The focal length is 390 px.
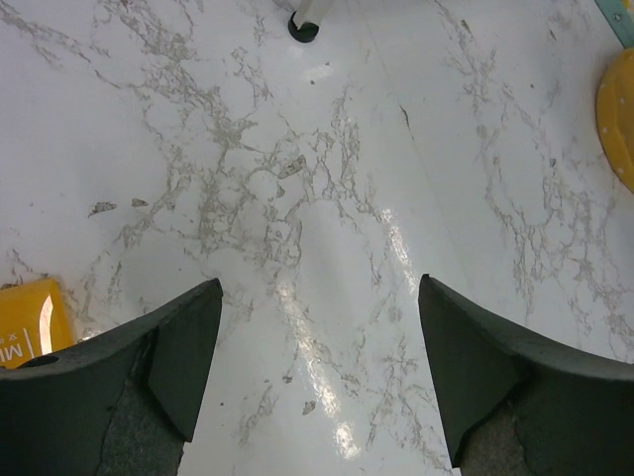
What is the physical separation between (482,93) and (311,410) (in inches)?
12.57

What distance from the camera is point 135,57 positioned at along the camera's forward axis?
9.80 inches

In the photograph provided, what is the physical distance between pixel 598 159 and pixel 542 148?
90 mm

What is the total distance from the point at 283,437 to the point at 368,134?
0.231m

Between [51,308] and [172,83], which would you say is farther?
[172,83]

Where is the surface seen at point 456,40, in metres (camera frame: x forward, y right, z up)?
(0.364, 0.126, 0.188)

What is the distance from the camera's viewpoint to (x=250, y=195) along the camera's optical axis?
0.266 m

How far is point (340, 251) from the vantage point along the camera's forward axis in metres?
0.287

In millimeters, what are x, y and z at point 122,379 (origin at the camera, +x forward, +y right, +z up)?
(76, -39, -28)

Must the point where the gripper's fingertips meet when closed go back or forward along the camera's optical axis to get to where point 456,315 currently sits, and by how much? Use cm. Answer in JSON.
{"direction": "back", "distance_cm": 4.3}

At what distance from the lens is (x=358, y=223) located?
0.296 meters

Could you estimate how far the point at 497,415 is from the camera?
0.269 feet

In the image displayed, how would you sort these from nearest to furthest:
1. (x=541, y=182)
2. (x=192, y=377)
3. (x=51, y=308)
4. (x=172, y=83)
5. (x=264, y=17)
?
(x=192, y=377) < (x=51, y=308) < (x=172, y=83) < (x=264, y=17) < (x=541, y=182)

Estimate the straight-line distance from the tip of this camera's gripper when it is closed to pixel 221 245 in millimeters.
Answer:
124

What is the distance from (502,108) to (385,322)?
244mm

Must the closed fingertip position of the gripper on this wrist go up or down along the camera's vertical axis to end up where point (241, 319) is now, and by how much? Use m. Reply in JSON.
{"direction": "down", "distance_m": 0.034}

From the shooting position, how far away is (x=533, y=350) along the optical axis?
0.259ft

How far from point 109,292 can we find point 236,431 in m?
0.116

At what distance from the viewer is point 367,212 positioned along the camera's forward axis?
0.987 feet

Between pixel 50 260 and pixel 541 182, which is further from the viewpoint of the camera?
pixel 541 182

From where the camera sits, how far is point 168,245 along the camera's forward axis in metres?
0.242

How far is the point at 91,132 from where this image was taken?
0.765 feet

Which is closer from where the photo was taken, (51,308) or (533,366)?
(533,366)

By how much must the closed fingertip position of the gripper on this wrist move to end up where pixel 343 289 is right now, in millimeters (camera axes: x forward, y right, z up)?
(135, 17, -18)

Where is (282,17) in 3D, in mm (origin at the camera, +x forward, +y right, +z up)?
(295, -30, 170)

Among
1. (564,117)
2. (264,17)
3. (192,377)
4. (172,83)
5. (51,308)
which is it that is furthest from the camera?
(564,117)

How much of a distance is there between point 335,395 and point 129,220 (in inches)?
7.03
